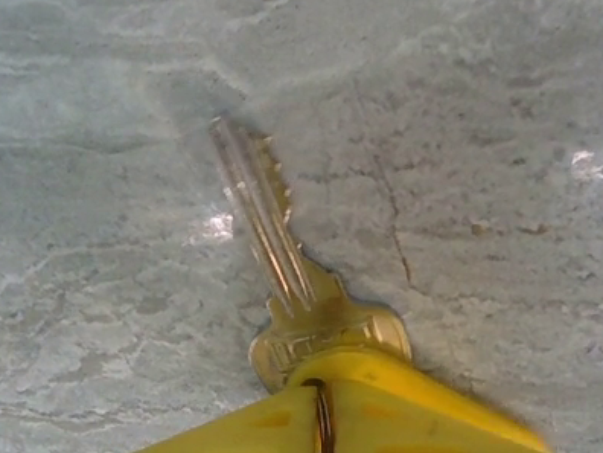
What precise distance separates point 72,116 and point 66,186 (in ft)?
0.04

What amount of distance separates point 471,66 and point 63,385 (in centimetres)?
8.8

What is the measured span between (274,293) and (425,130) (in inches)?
1.34

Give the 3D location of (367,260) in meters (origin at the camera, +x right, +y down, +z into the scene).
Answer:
(0.010, 0.005, 0.087)

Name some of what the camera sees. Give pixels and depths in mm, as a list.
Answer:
- key (290, 281): 90 mm

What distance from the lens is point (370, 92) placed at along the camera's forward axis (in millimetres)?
74

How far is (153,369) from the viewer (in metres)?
0.10

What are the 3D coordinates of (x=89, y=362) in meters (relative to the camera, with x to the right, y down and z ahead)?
(-0.036, 0.023, 0.105)

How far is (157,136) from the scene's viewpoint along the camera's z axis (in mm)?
82

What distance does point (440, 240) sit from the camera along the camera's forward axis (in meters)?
0.08

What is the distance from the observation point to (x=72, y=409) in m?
0.11

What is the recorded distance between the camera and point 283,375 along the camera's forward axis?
0.10 metres

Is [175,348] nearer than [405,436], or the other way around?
[405,436]

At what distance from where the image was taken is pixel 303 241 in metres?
0.09

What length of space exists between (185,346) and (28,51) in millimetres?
51

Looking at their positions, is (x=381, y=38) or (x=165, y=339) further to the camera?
(x=165, y=339)

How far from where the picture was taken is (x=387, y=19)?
0.07 metres
